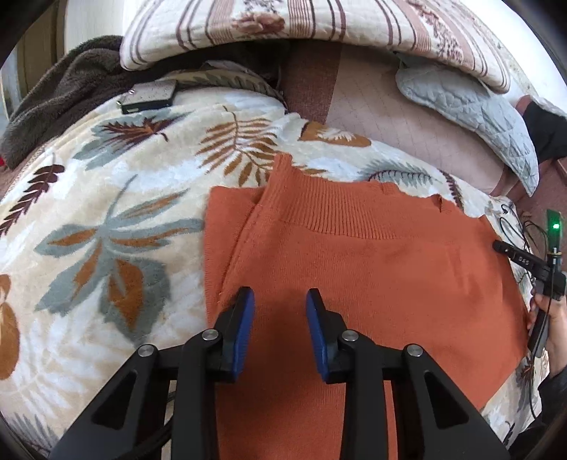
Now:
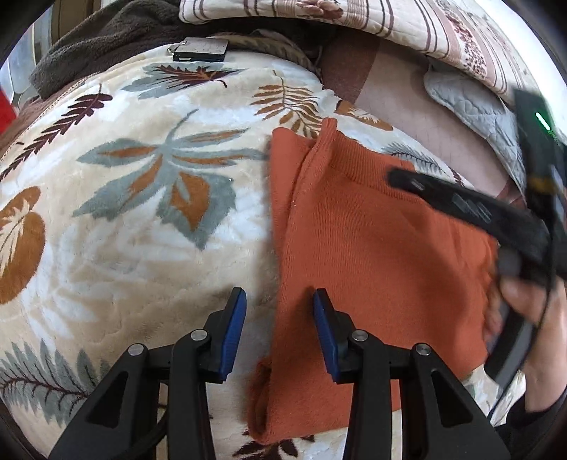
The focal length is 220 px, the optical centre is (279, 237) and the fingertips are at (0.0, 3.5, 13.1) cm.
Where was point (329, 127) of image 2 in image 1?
[279, 169]
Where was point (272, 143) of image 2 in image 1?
[209, 207]
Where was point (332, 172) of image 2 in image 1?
[287, 228]
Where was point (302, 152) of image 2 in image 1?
[244, 212]
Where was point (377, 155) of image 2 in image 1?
[349, 186]
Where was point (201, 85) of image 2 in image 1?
[141, 144]
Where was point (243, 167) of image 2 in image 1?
[178, 246]
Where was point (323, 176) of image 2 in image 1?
[269, 241]
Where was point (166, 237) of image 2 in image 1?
[109, 337]
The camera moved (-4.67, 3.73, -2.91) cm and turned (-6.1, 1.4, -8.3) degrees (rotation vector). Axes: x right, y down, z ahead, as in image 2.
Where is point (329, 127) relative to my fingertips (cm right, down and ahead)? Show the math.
In image 1: (279, 169)
Lens distortion: too large to triangulate
Depth ~ 20.6 cm
Right of the camera ~ 5.2 cm
Down from the camera ~ -11.5 cm
Offset = (right, down, depth) - fingertips = (5.2, -11.5, 20.6) - (0.0, 3.5, 13.1) = (5.2, -15.0, 7.5) cm
Would closing now pinch that exact spot? no
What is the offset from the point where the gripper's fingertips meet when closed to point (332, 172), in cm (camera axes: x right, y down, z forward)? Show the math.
In image 1: (287, 228)
Lens distortion: too large to triangulate
Depth ~ 19.9 cm
Right of the camera ~ 5.1 cm
Down from the camera ~ -6.2 cm
Offset = (right, down, depth) - fingertips = (5.1, -6.2, 19.9) - (0.0, 3.5, 13.1) = (5.1, -9.7, 6.8) cm
Would closing now pinch that exact spot? no
